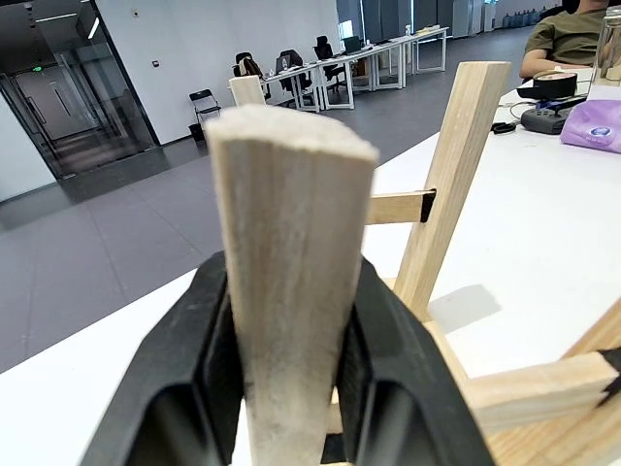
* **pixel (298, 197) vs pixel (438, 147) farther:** pixel (438, 147)
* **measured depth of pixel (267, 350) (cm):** 6
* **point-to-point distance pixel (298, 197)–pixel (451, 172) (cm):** 19
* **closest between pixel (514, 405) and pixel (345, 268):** pixel (345, 268)
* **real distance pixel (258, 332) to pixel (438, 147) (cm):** 21
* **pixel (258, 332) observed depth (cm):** 6
